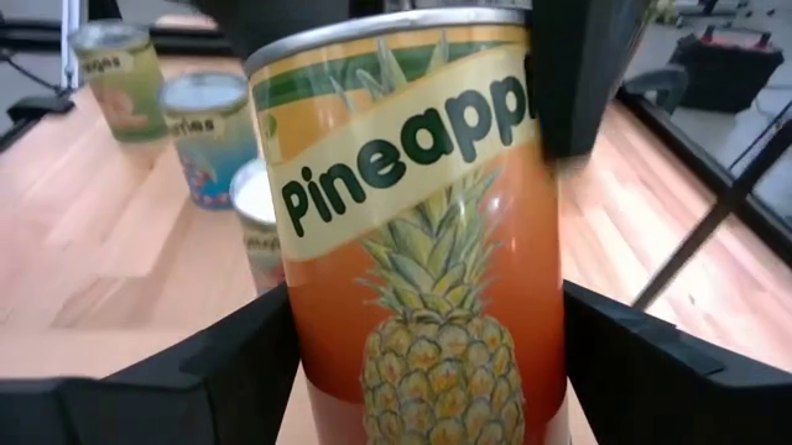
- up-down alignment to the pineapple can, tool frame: up: 3.1 cm
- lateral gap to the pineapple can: left: 0.6 cm
